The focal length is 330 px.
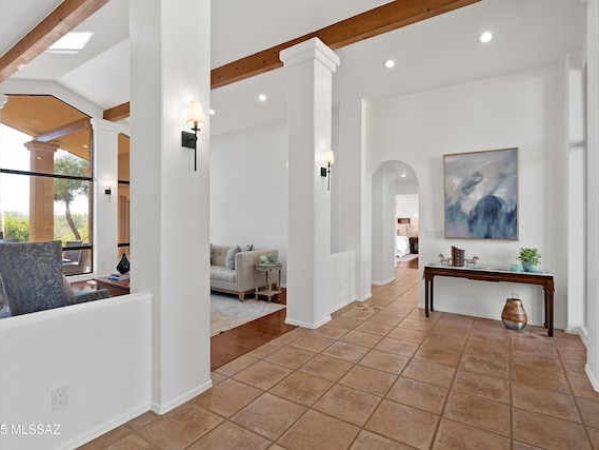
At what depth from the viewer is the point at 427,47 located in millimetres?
4267

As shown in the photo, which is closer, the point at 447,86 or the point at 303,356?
the point at 303,356

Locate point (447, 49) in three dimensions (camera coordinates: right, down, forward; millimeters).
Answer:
(1922, -2274, 4185)

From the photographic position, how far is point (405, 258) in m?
10.7

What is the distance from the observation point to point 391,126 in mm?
5240

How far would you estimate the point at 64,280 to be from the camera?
8.77ft

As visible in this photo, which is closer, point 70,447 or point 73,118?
point 70,447

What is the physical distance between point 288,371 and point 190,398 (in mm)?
845

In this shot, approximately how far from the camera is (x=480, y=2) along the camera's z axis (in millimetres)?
3593

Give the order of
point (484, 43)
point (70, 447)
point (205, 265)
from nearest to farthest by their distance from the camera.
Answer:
1. point (70, 447)
2. point (205, 265)
3. point (484, 43)

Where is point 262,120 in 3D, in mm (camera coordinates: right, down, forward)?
(-740, -2104, 6601)

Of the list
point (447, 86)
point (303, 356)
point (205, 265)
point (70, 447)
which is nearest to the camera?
point (70, 447)

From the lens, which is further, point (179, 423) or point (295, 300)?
point (295, 300)

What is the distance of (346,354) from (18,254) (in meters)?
2.84

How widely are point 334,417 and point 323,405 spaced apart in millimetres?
158

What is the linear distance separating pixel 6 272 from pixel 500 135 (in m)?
5.40

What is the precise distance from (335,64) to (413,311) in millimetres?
3587

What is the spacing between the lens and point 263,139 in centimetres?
675

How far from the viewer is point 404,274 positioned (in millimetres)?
7759

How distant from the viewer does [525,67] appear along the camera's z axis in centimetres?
414

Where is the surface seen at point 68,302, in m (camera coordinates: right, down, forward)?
(-1.80, 0.61, 2.58)

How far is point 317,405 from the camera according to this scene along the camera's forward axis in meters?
2.35

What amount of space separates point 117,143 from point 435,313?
752 centimetres
